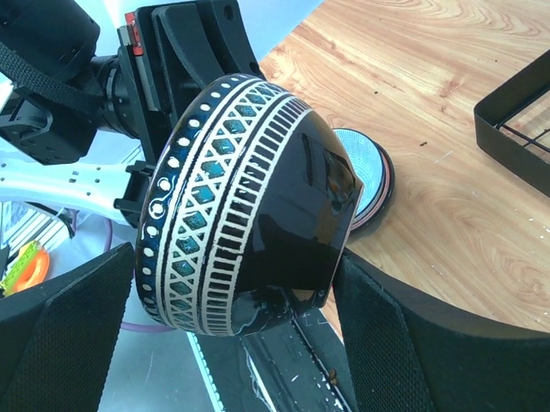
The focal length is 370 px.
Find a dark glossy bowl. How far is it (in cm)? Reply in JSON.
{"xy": [253, 196], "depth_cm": 11.0}
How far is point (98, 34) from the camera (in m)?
0.238
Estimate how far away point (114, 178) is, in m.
0.436
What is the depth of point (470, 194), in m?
0.372
